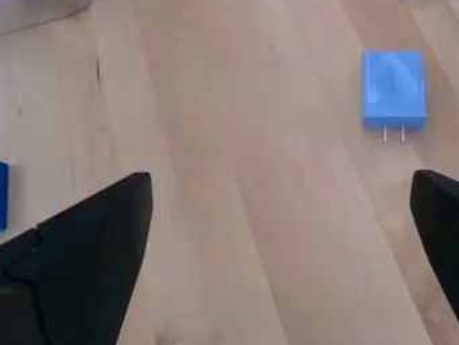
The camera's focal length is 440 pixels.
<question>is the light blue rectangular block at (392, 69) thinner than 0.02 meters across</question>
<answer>no</answer>
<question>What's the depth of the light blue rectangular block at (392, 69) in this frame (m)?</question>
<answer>~0.334 meters</answer>
